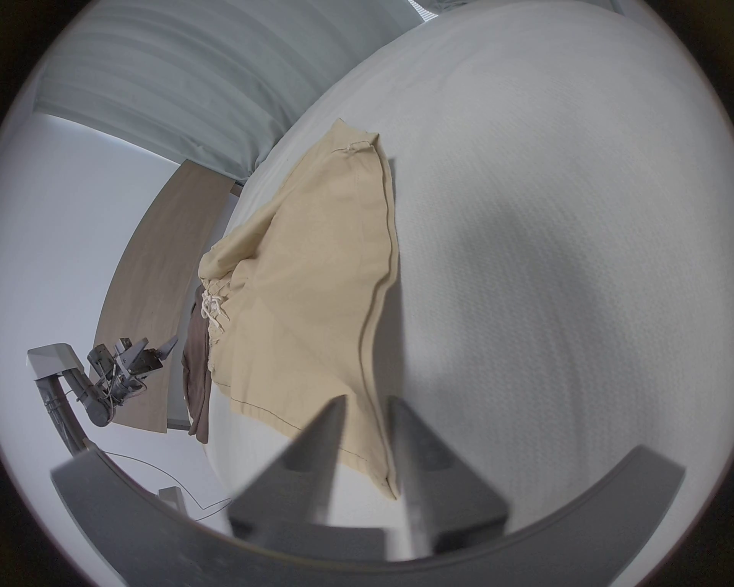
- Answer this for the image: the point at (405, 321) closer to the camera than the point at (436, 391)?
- No
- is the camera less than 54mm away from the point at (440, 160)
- No
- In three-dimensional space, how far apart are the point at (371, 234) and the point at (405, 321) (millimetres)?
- 61mm
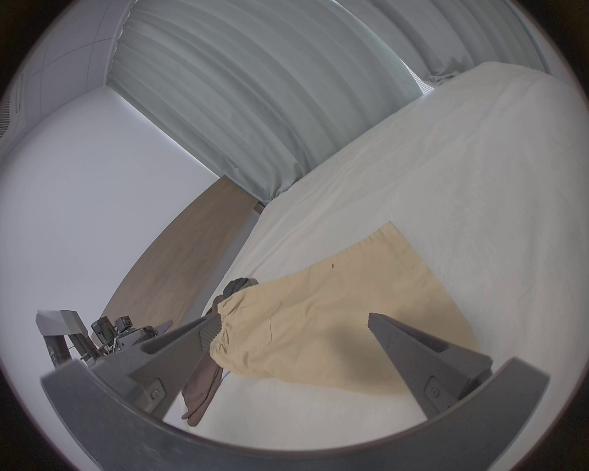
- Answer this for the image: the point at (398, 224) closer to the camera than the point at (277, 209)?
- Yes
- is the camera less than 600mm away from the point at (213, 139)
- No
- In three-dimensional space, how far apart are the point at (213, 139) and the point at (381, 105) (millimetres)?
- 1205mm
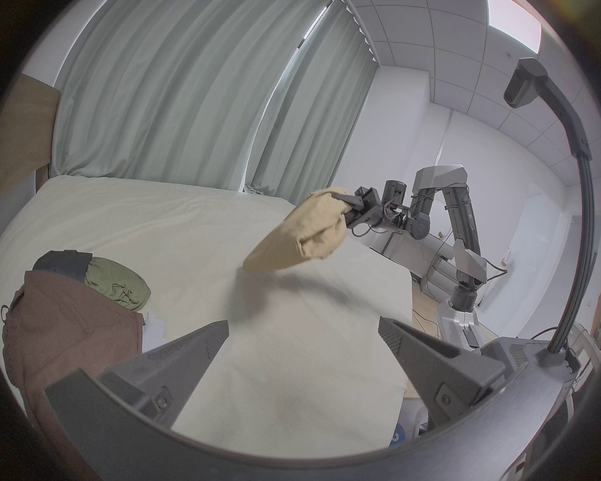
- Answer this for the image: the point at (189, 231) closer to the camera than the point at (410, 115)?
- Yes
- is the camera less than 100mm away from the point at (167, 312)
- No
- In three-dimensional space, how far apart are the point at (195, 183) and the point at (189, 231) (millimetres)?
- 811mm
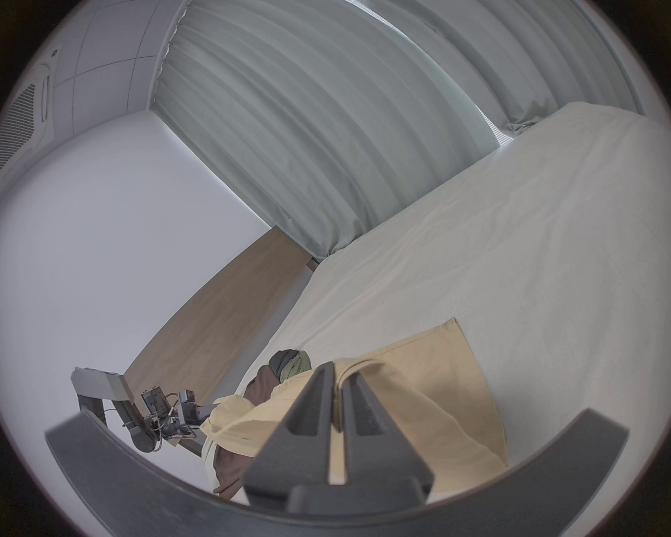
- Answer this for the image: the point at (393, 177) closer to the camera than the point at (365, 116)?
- No
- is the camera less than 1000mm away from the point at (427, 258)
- Yes
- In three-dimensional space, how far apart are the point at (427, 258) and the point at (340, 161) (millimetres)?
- 816mm
